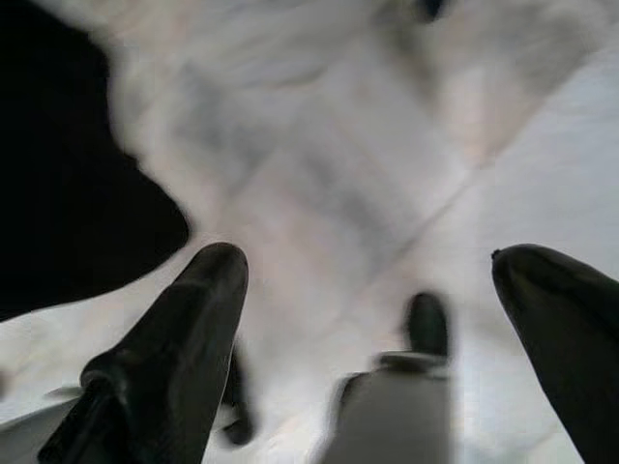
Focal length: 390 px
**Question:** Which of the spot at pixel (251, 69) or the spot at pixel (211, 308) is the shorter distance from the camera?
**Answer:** The spot at pixel (211, 308)

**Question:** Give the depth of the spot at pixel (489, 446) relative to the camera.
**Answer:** About 53.5 centimeters

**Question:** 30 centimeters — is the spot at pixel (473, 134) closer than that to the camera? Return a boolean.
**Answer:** False

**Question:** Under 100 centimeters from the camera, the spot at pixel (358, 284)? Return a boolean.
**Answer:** True

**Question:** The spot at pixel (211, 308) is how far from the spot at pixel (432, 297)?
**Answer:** About 53.7 centimeters

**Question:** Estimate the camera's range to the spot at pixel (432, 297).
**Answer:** About 56.4 centimeters

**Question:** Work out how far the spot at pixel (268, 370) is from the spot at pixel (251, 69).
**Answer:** About 57.8 centimeters

